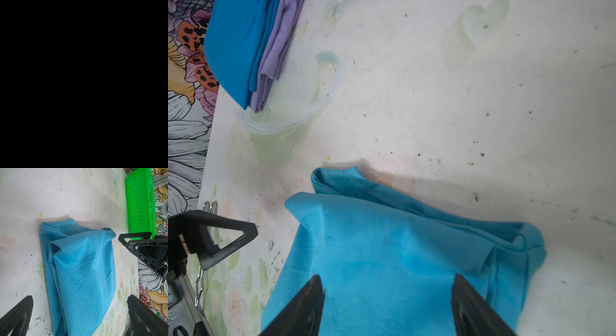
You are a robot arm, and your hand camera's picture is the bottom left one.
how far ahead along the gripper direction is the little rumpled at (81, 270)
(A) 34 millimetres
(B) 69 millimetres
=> B
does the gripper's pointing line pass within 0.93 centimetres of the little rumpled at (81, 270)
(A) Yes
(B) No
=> B
